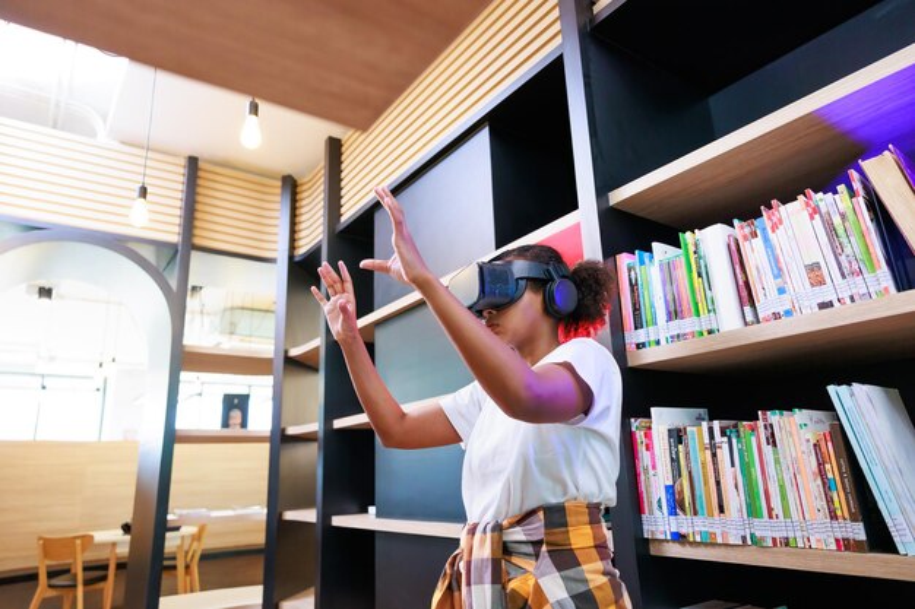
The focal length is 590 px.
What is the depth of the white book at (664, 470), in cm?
148.1
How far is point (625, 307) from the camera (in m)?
1.653
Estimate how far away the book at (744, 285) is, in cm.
143.5
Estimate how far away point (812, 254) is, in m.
1.300
